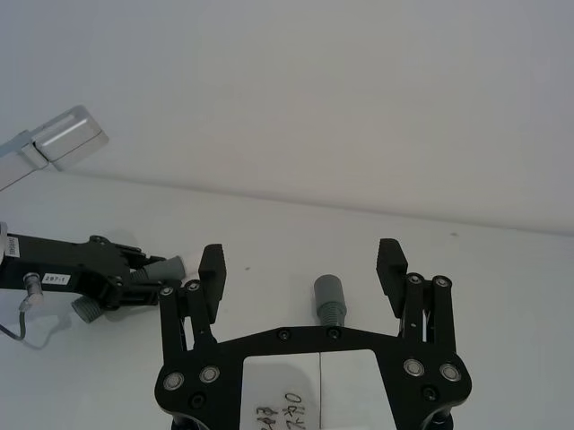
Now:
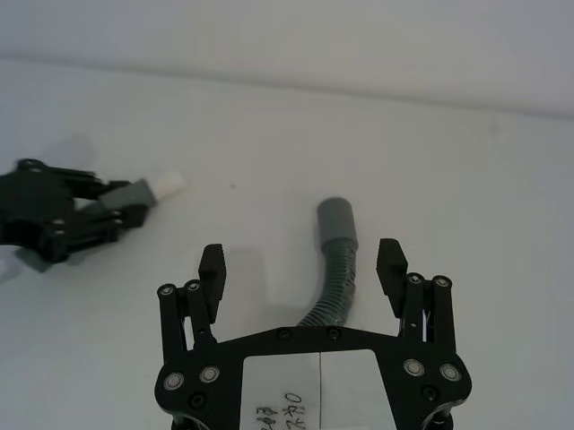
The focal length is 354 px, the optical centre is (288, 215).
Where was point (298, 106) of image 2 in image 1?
[299, 210]
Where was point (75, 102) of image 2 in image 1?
[124, 201]
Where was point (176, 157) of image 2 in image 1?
[201, 244]
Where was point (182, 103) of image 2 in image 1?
[208, 205]
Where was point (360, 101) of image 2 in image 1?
[348, 208]
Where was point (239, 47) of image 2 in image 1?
[256, 166]
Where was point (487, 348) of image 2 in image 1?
hidden
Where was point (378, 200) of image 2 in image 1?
[362, 281]
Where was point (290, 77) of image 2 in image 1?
[293, 189]
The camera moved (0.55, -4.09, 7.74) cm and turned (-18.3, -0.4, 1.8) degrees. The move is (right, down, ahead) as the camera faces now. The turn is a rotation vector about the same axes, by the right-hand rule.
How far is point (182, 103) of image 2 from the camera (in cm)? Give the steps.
Match in image 1: (208, 205)
Lens distortion: small
Corrected for the turn = (208, 205) rotated by (18.3, 0.4, -1.8) degrees = (204, 90)
Parallax in x = 204 - 182 = 22 px
Pixels from centre = 204 - 288 = -84 px
Depth = (focal length × move right - pixels from centre × move ahead) / parallax = (354 × 0.55 - (-84) × 7.74) / 22 = (194.7 - (-650.16)) / 22 = 844.86 / 22 = 38.4 cm
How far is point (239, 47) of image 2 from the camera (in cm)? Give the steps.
Match in image 1: (256, 166)
Lens distortion: small
Corrected for the turn = (256, 166) rotated by (18.3, 0.4, -1.8) degrees = (252, 42)
Parallax in x = 252 - 239 = 13 px
Pixels from centre = 252 - 288 = -36 px
Depth = (focal length × move right - pixels from centre × move ahead) / parallax = (354 × 0.55 - (-36) × 7.74) / 13 = (194.7 - (-278.64)) / 13 = 473.34 / 13 = 36.4 cm
